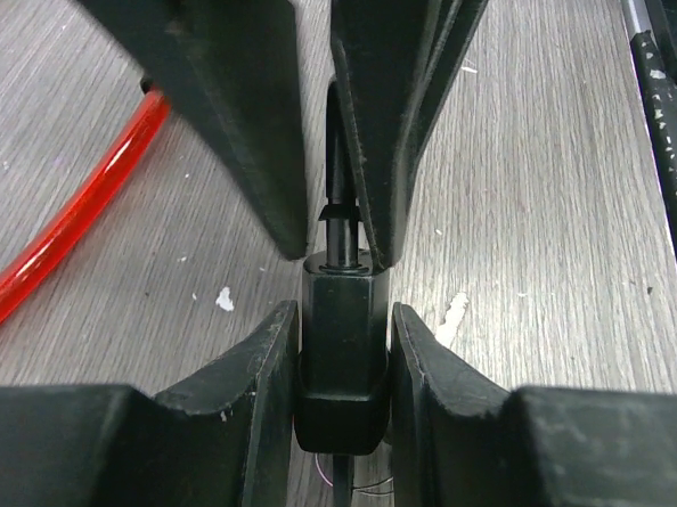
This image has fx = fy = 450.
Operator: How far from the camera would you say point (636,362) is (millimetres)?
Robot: 171
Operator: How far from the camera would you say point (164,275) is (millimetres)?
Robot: 187
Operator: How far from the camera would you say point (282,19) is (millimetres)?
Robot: 105
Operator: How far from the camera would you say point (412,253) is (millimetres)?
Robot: 193
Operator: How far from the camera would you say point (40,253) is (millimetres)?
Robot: 178
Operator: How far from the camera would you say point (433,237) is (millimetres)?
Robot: 197
